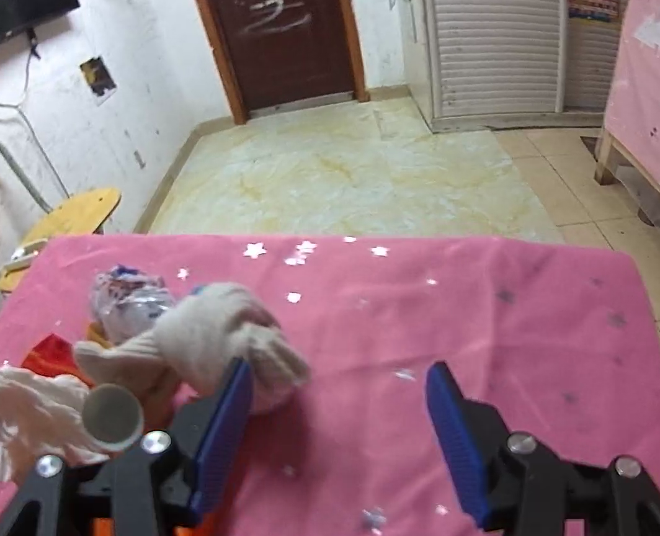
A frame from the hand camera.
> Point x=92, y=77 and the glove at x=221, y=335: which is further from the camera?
Point x=92, y=77.
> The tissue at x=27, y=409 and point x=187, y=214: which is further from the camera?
Point x=187, y=214.
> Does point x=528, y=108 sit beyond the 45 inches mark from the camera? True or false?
True.
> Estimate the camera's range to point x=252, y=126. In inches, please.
About 94.0 inches.
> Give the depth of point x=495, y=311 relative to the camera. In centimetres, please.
About 20.7 centimetres.
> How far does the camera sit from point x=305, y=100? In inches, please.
About 94.5 inches.
